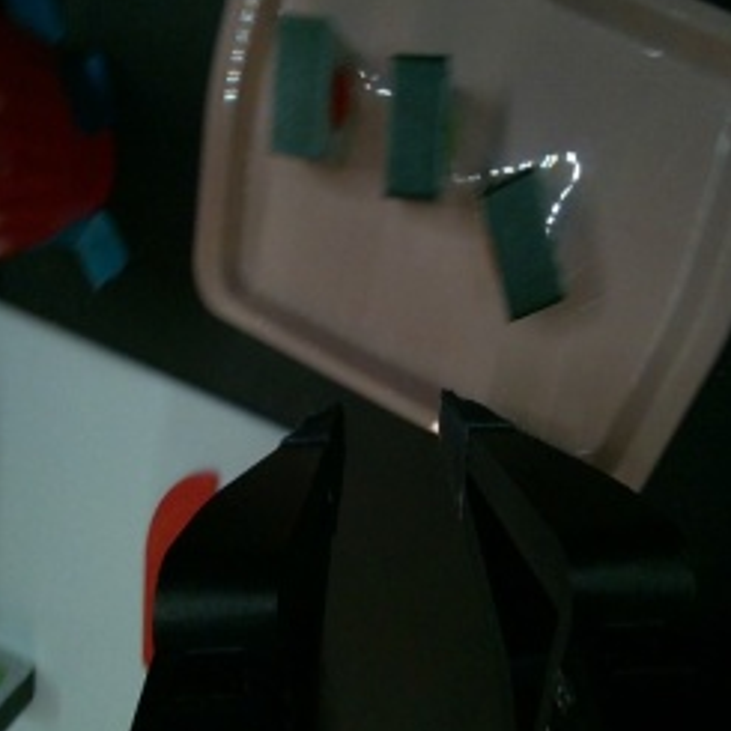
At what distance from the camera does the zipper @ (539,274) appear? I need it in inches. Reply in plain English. I can't tell, because I don't see any zipper.
For this photo, is the spot at (186,648) or the spot at (457,571) closer to the camera? Reply in plain English. Checking the spot at (186,648) against the spot at (457,571), the one with less depth is the spot at (186,648).
I'm wondering how far the pink tray @ (359,267) is from the spot at (383,189). I need it in inches. Reply in plain English. distance from the spot at (383,189) to the pink tray @ (359,267) is roughly 1.2 inches
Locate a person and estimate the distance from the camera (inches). I can't see the person here.
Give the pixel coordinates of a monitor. I don't see a monitor.
how far past the spot at (651,326) is the spot at (201,332), depth-wise
I need it in inches. Reply in plain English. The camera's distance to the spot at (201,332) is greater than its distance to the spot at (651,326) by 2.1 inches.
